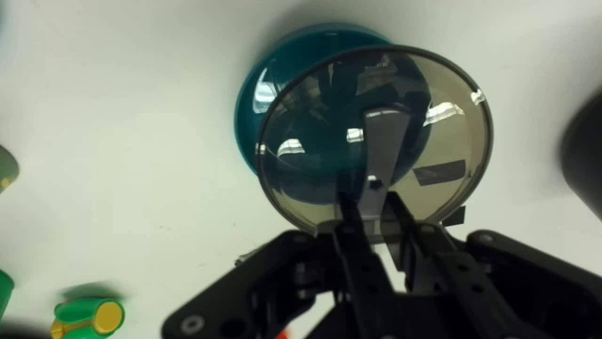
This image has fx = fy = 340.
- gripper opening for the lid at [377, 126]: 7 cm
- object length the lid at [377, 126]: 11 cm
- camera depth of the lid at [377, 126]: 14 cm
